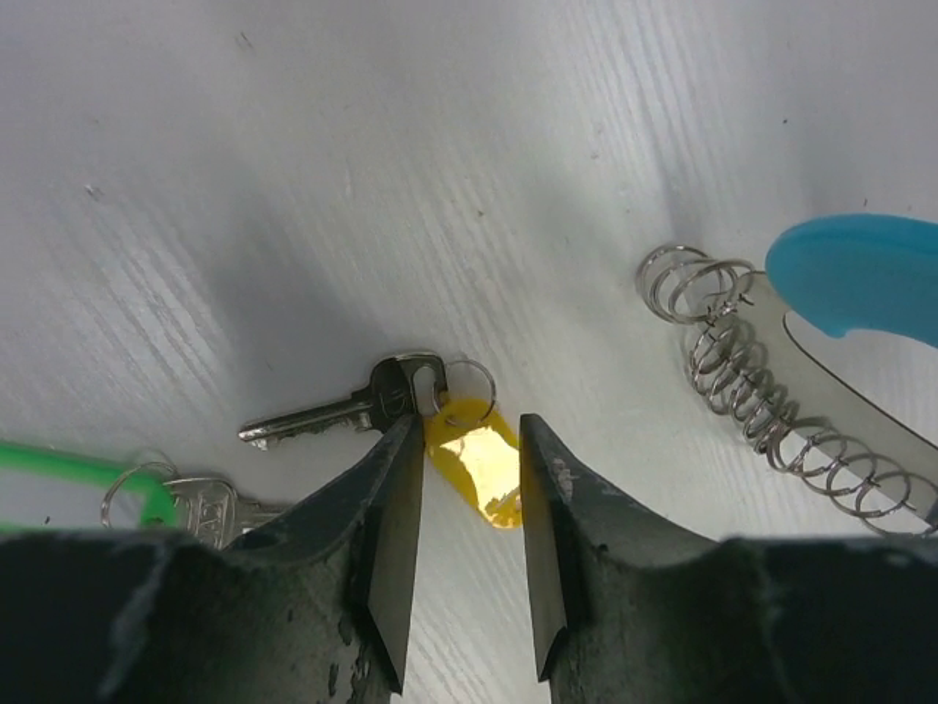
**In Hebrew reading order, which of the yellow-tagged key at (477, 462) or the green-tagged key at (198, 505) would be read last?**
the green-tagged key

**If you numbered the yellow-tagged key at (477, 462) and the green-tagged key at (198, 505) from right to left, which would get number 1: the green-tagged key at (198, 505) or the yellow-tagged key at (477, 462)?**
the yellow-tagged key

